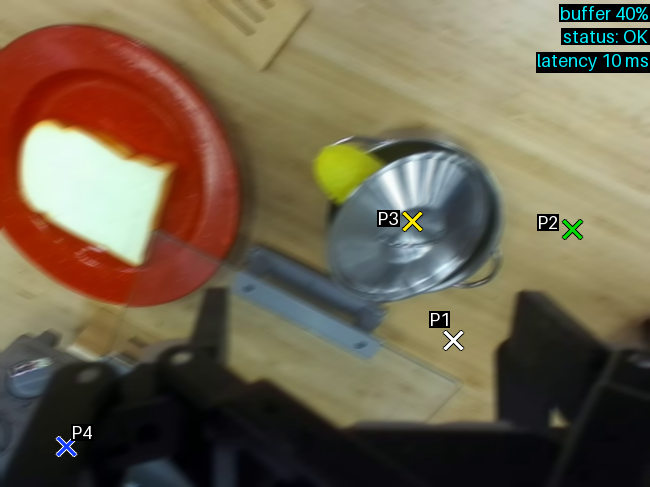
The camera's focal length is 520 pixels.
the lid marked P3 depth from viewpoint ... 35.9 cm
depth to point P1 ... 49.9 cm
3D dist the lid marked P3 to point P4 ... 29.7 cm
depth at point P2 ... 43.4 cm
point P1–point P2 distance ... 14.3 cm
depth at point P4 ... 8.3 cm
